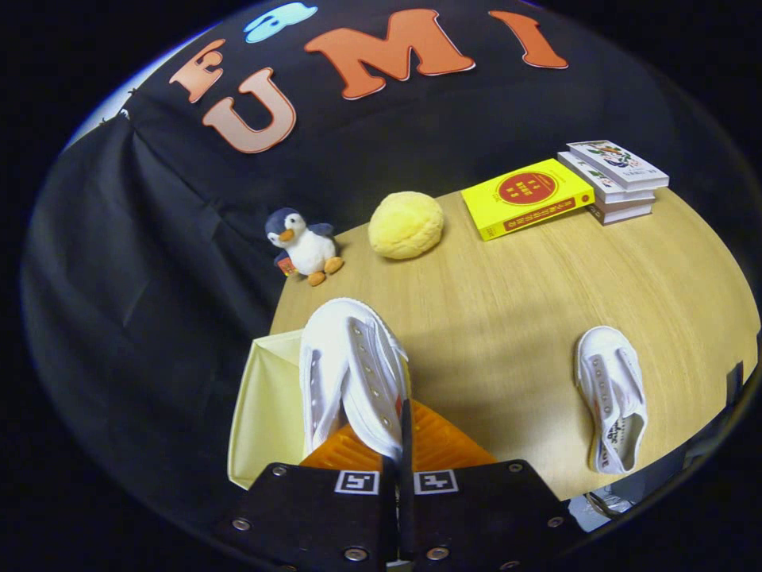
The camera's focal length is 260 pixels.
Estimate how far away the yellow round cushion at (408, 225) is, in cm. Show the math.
Actual size ≈ 15.1 cm
Endpoints: (368, 225), (443, 225)
Size in pixels = 443 - 368 = 75 px
Depth = focal length * actual size / size in pixels = 260 * 15.1 / 75 = 52.3 cm
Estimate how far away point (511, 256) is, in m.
0.445
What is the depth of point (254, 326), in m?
0.992
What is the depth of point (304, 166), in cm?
65.6
